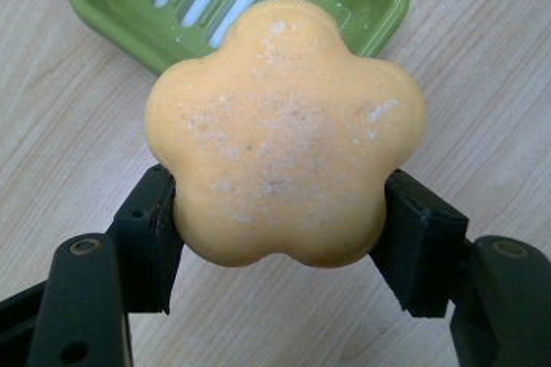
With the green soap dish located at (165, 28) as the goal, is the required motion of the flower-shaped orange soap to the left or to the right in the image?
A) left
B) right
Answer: A
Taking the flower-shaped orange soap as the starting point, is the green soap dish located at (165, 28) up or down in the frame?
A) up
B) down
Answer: A
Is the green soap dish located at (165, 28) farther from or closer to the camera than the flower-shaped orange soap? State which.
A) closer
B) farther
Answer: B
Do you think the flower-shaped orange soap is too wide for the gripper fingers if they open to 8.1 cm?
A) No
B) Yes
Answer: A
